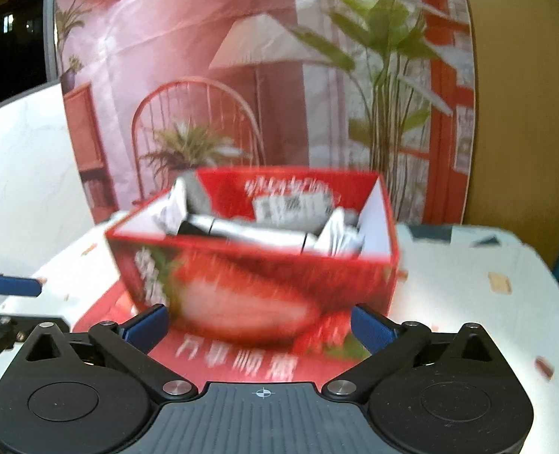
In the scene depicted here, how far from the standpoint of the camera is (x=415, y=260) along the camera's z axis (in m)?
0.403

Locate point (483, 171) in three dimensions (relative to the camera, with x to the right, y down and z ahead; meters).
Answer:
(0.471, -0.131, 0.509)

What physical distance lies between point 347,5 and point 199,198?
1.673ft

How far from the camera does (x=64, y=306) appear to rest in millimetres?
340

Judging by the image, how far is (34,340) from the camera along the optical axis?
0.058m

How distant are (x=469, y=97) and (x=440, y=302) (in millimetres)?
455

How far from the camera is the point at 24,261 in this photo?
84.7 cm

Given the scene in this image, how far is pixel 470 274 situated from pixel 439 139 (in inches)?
12.66

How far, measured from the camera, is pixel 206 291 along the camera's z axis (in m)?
0.263

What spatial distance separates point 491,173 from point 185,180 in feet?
2.064

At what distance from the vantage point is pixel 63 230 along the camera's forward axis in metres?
0.972

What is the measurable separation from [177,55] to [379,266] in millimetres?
685

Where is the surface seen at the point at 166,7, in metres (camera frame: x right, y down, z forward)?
(-0.280, -0.577, 0.513)

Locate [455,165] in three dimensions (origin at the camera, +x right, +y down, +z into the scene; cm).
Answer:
(40.3, -14.3, 53.5)

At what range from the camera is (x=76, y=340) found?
2.73 inches

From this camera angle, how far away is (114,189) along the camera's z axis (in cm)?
83.0

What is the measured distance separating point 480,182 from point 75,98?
1.220 m

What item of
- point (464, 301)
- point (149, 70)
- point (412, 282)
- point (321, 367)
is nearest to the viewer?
point (321, 367)

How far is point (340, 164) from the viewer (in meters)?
0.629

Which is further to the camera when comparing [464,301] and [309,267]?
[464,301]

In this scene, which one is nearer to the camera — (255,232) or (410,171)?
(255,232)

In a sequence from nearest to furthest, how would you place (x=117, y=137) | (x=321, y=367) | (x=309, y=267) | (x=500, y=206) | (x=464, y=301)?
(x=309, y=267)
(x=321, y=367)
(x=464, y=301)
(x=500, y=206)
(x=117, y=137)

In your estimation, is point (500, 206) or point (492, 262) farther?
point (500, 206)
